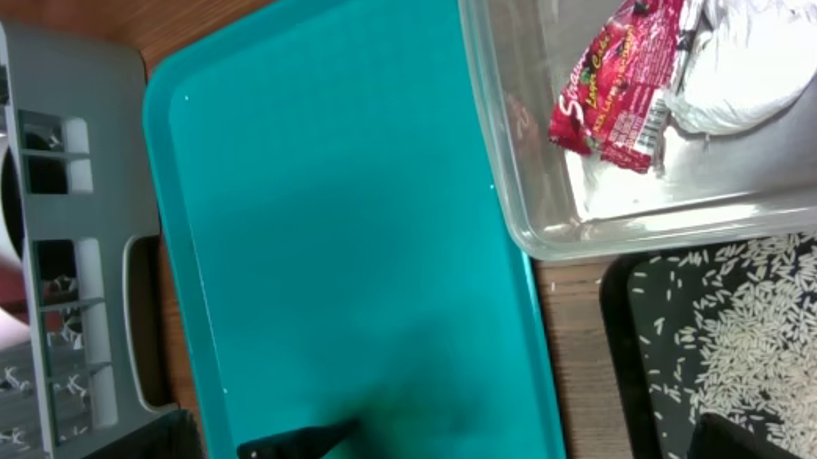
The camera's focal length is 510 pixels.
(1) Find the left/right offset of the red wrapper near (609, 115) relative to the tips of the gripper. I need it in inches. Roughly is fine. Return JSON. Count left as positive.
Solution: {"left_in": -3}
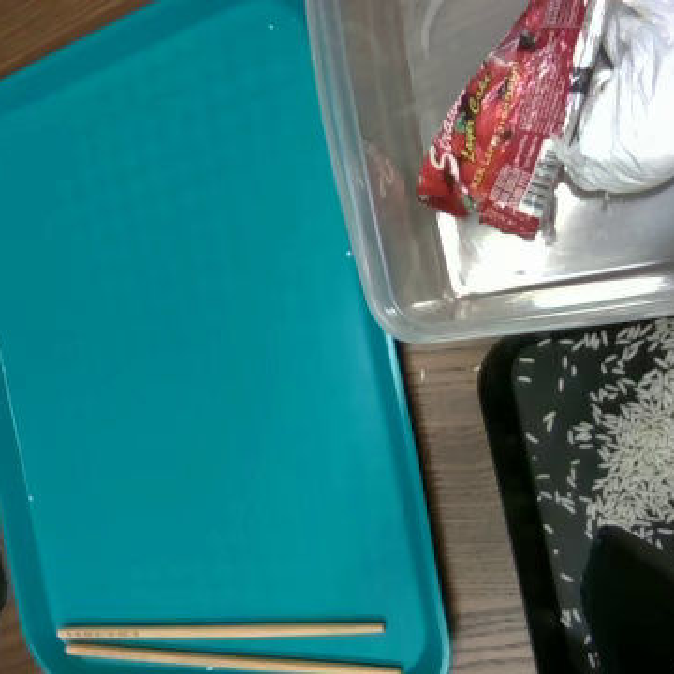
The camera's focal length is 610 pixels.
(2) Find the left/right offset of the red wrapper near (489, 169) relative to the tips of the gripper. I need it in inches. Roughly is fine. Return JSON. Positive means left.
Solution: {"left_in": -3}
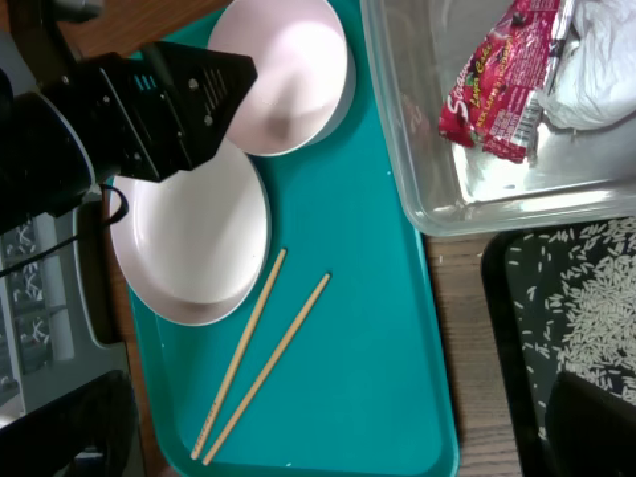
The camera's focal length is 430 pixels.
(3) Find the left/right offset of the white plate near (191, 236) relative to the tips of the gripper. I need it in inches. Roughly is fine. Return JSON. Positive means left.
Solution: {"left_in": 6}
